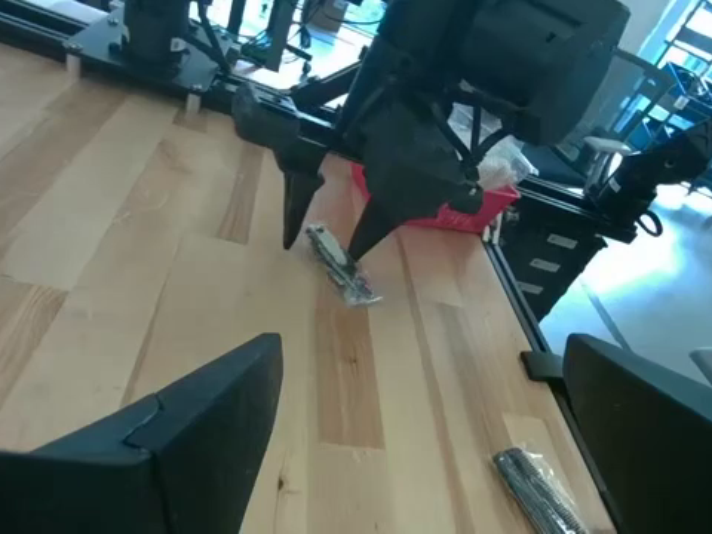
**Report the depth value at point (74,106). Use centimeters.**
42.2

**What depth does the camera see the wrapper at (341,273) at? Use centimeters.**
36.0

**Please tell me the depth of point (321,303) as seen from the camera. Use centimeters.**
33.3

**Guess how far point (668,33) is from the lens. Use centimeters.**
348.2

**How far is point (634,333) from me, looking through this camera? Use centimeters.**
224.9

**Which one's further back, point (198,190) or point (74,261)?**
point (198,190)

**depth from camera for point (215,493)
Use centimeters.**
7.4

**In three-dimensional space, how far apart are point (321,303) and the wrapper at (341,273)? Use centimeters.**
3.6

